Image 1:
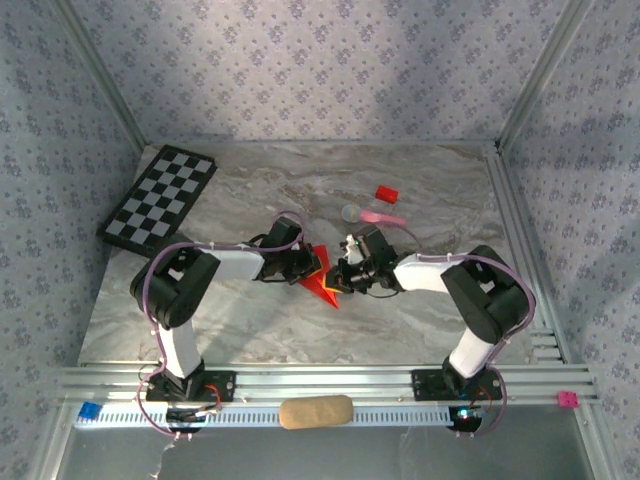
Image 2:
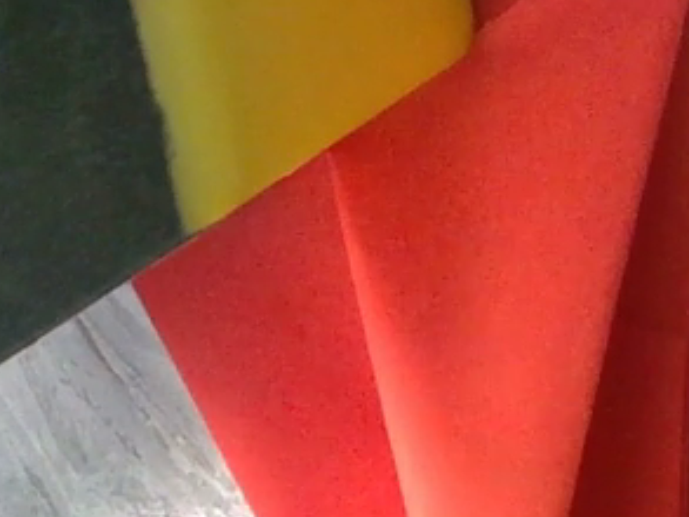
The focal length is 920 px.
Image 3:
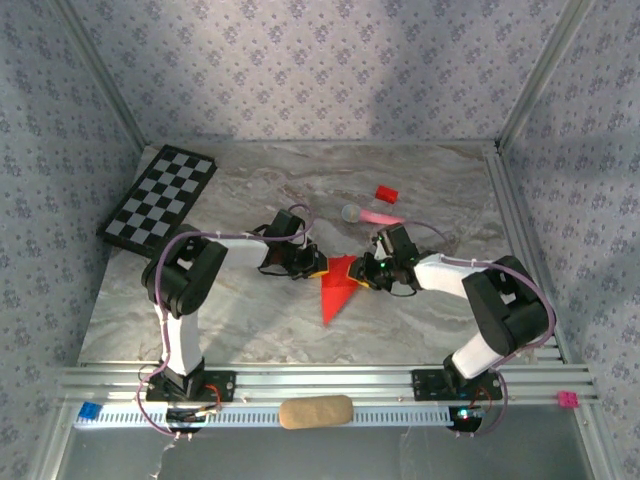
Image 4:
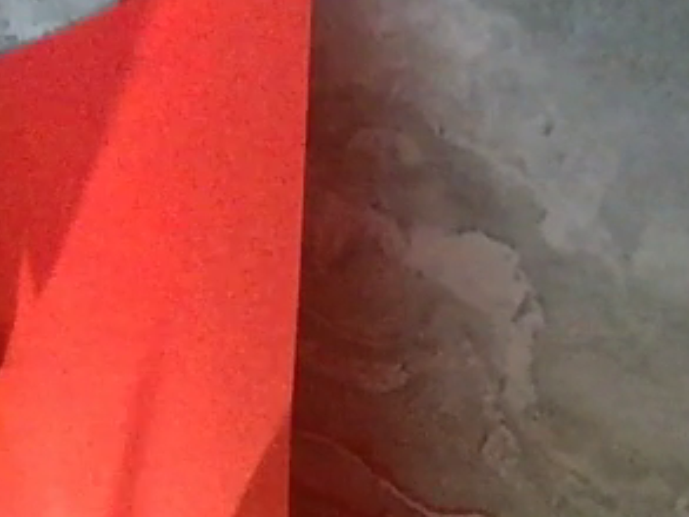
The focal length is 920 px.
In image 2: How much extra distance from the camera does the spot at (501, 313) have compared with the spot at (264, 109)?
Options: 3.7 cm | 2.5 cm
2.5 cm

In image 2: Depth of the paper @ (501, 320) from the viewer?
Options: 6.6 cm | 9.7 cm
9.7 cm

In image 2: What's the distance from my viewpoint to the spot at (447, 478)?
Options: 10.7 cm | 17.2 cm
10.7 cm

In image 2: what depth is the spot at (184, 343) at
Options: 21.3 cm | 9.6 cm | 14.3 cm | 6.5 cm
14.3 cm

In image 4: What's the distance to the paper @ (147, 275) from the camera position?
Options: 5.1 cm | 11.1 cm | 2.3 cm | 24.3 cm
11.1 cm

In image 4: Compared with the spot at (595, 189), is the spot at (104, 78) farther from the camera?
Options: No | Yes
Yes

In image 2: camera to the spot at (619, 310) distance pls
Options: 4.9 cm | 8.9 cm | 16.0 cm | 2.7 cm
8.9 cm

